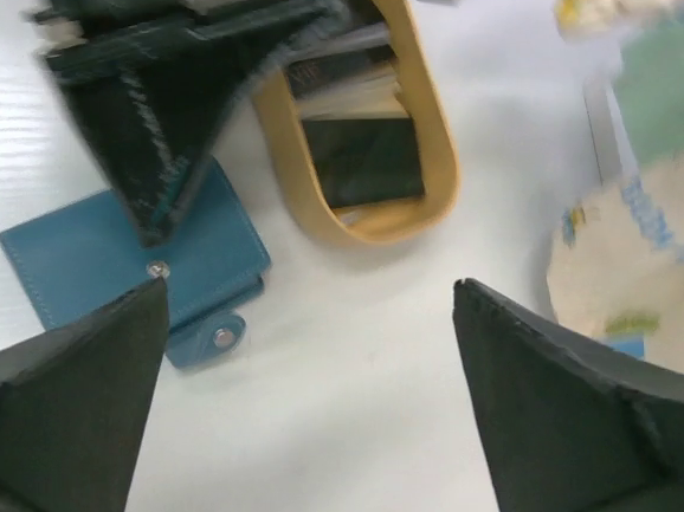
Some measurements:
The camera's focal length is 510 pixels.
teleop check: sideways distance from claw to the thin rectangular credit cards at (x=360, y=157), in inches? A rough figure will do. Right by 1 inch.
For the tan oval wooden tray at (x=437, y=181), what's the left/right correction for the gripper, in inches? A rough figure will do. Right by 3 inches.
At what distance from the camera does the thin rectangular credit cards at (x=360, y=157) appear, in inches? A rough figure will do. 12 inches.
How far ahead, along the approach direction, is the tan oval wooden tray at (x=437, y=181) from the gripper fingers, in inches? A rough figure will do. 5 inches.
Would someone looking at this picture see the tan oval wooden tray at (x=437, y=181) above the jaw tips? Yes.
